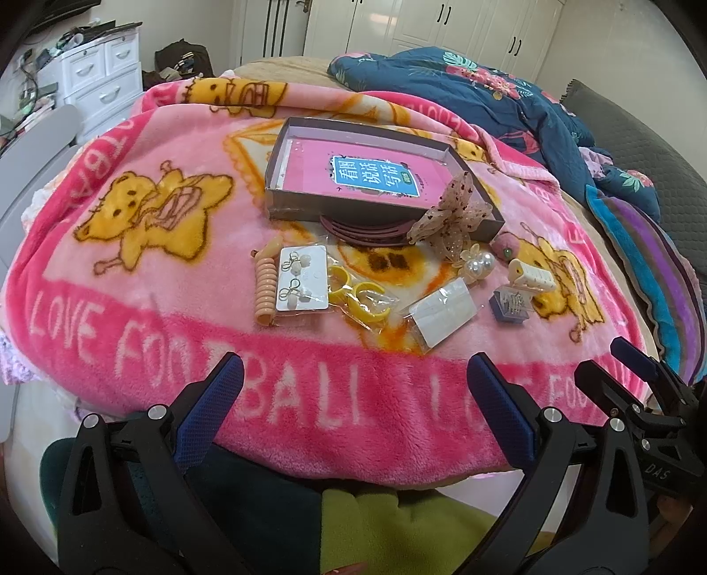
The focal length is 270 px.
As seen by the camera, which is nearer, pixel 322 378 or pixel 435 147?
pixel 322 378

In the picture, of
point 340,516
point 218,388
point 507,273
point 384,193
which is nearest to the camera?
point 218,388

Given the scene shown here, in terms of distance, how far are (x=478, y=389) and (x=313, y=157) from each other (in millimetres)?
379

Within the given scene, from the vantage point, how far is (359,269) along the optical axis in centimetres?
26.0

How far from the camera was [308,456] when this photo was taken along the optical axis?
0.545 ft

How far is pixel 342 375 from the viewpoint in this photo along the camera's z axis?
0.197 metres

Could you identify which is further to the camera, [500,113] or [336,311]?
[500,113]

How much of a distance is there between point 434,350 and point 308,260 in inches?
5.20

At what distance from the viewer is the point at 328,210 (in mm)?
280

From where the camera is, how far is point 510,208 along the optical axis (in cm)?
41.9

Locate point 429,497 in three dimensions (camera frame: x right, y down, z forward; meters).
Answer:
(0.082, 0.232, 0.216)

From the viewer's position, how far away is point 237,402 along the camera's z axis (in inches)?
6.56

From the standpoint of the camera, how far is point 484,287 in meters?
0.284

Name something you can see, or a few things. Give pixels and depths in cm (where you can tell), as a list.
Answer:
- pearl clip [480,266]: 26.5 cm
- peach coil tie [265,288]
- shallow grey box [283,146]
- white packet [442,314]: 23.1 cm
- earring card [303,283]: 21.3 cm
- spotted bow clip [451,217]: 27.5 cm

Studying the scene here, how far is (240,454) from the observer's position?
159 mm

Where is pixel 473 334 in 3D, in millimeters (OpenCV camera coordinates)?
(115, 50, 240)

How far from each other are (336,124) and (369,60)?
0.546 m

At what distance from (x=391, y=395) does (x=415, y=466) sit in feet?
0.212
